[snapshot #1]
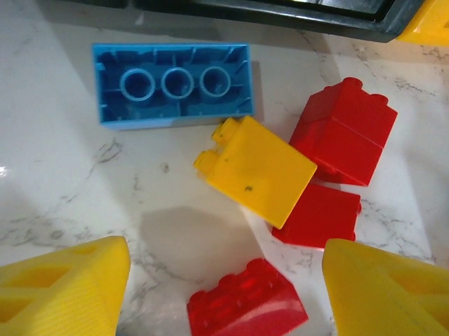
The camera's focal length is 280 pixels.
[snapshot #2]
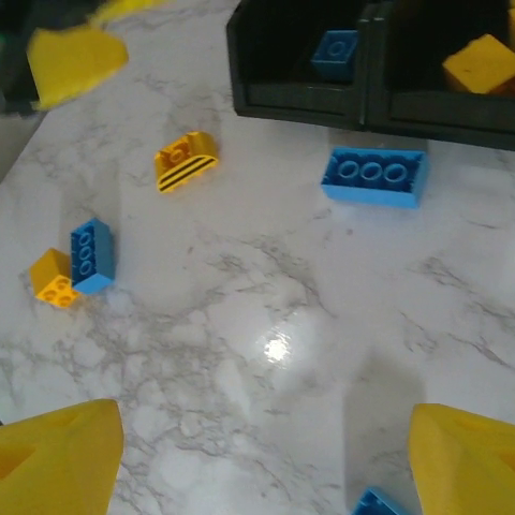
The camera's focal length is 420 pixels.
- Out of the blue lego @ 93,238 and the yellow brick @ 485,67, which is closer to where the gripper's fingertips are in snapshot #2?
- the yellow brick
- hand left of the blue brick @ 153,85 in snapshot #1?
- no
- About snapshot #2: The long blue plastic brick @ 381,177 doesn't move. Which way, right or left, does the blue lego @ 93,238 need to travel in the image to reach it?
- right
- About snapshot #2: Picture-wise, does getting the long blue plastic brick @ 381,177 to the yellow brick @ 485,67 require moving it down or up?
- up
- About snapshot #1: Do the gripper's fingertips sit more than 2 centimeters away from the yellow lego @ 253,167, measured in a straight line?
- yes
